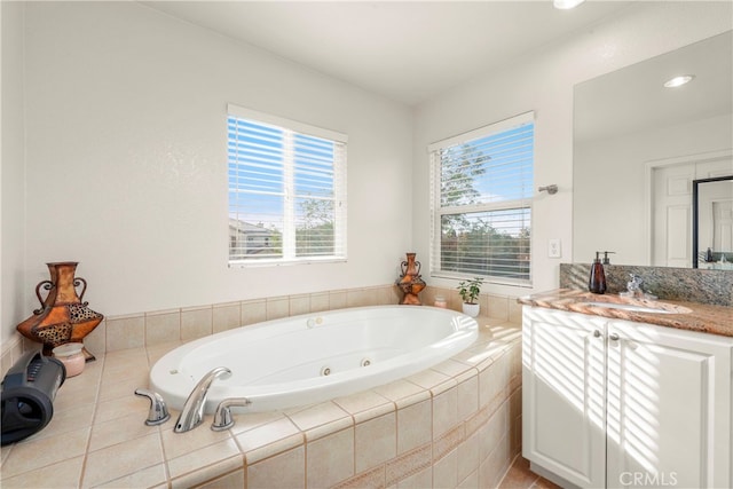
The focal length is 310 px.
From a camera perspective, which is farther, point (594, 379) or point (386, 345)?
point (386, 345)

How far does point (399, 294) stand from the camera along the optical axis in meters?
2.99

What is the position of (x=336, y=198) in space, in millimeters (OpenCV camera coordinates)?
(-256, -387, 2621)

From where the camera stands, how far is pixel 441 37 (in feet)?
6.69

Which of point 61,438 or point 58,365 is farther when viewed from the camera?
point 58,365

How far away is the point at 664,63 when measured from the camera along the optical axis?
1.69 meters

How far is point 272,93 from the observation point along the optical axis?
225 centimetres

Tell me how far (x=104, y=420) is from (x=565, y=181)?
2600mm

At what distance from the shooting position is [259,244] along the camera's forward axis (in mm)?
2227

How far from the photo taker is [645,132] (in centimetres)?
175

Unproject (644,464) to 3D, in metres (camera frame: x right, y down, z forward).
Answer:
(1.16, 0.92, 1.30)

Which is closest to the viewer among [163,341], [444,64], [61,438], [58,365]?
[61,438]

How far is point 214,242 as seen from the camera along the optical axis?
6.61 feet

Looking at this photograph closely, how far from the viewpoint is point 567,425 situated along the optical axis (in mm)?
1517

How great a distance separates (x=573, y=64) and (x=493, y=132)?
0.62m

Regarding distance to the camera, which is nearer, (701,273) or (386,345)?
(701,273)

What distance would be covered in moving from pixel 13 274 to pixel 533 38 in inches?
122

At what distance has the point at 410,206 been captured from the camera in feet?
10.3

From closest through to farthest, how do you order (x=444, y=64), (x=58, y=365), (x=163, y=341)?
(x=58, y=365)
(x=163, y=341)
(x=444, y=64)

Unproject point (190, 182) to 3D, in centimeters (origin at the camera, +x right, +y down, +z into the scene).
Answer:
(-109, -38, 192)

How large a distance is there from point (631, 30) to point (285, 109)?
2.20 metres

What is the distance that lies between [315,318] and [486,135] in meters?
1.95

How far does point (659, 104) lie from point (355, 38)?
1.82m
